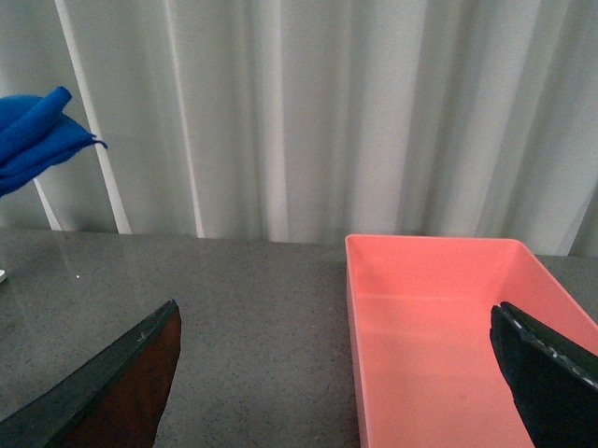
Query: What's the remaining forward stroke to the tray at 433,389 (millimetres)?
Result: 192 millimetres
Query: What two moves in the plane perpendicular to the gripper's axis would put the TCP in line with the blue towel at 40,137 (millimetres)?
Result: Left 286 millimetres and down 43 millimetres
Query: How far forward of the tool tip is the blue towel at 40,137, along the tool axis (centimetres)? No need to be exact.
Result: 31 centimetres
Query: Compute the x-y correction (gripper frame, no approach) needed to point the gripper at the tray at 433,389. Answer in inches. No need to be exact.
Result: Right 6 inches and down 12 inches
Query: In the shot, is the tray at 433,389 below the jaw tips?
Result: Yes
